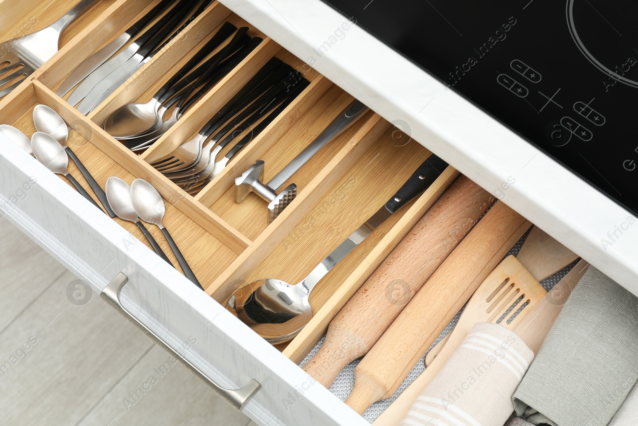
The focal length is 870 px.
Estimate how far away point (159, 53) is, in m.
0.989
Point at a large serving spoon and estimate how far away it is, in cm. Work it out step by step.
Location: (292, 300)
Endpoints: (249, 326), (446, 163)
Size in pixels = √((446 - 249)² + (326 - 163)²) = 256 px
Actual size ≈ 26.4 cm
Distance = focal length · actual size / size in pixels = 870 · 26.4 / 256 = 89.7 cm
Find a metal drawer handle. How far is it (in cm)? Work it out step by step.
Location: (223, 392)
Endpoints: (104, 288), (245, 403)
Size in pixels = √((245 - 104)² + (403 - 288)²) = 182 px
Actual size ≈ 16.9 cm
Distance = focal length · actual size / size in pixels = 870 · 16.9 / 182 = 80.8 cm
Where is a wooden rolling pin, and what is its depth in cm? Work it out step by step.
Location: (399, 279)
Endpoints: (313, 377), (478, 187)
Size in pixels = √((478 - 313)² + (377 - 187)²) = 252 px
Actual size ≈ 25.5 cm
Distance = focal length · actual size / size in pixels = 870 · 25.5 / 252 = 88.0 cm
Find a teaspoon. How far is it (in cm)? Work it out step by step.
Location: (61, 135)
Endpoints: (38, 105), (115, 216)
Size in pixels = √((115 - 38)² + (216 - 105)²) = 135 px
Actual size ≈ 15.0 cm
Distance = focal length · actual size / size in pixels = 870 · 15.0 / 135 = 96.7 cm
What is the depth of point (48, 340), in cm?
126.6
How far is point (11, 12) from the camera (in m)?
1.022
